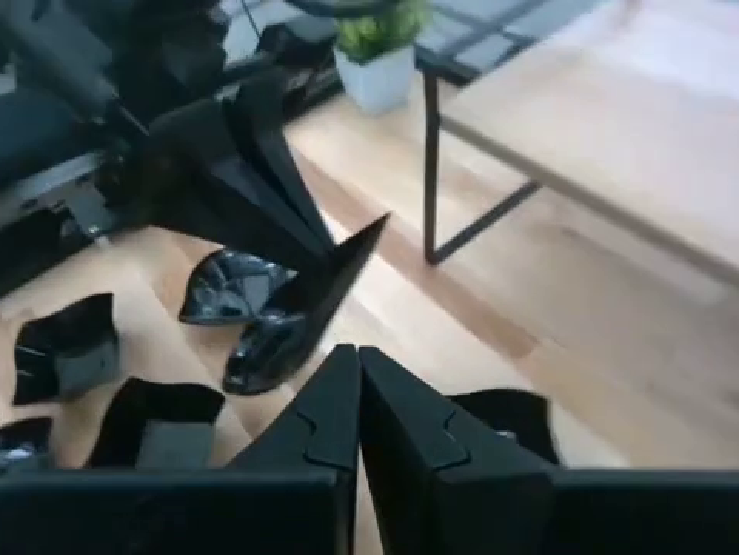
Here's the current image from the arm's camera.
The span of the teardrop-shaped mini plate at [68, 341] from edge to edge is 82 mm.
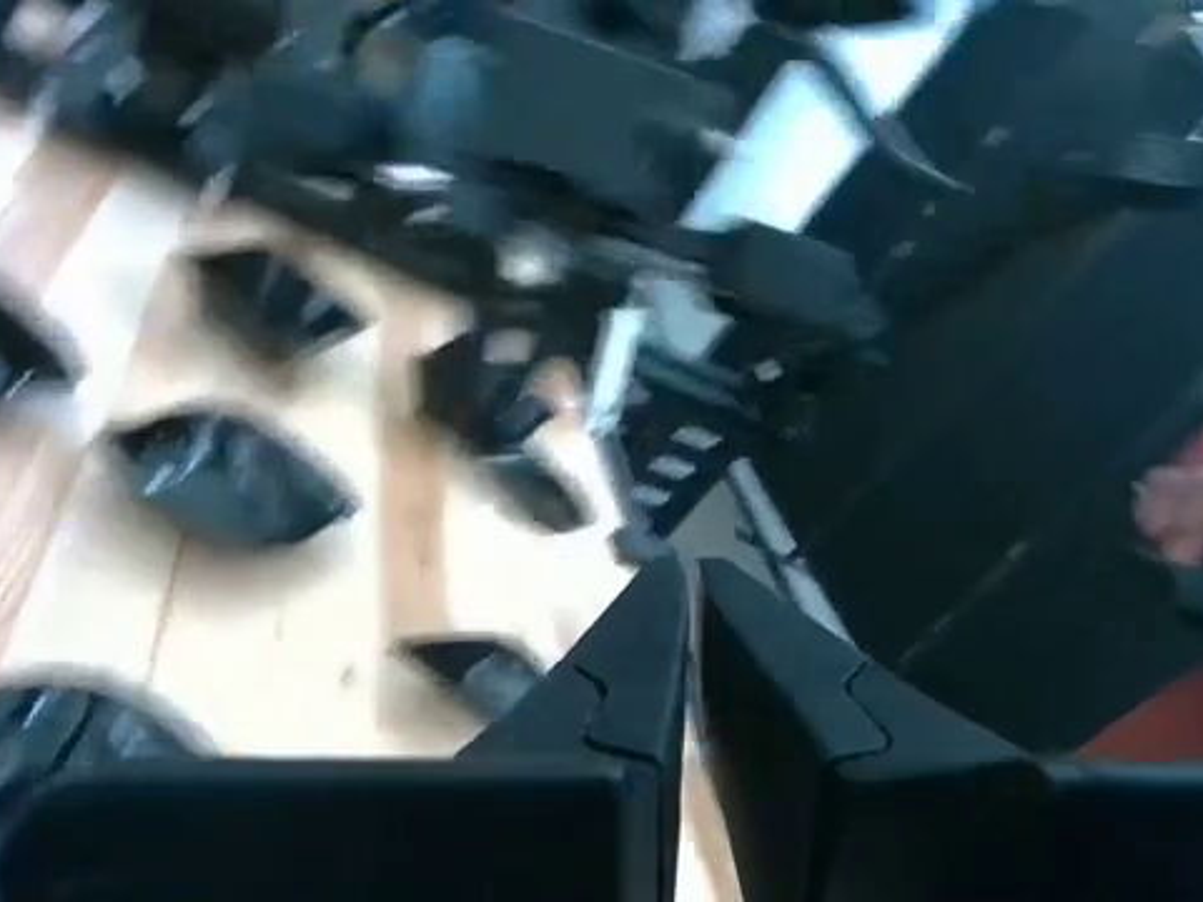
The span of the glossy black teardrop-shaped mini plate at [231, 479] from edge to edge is 59 mm.
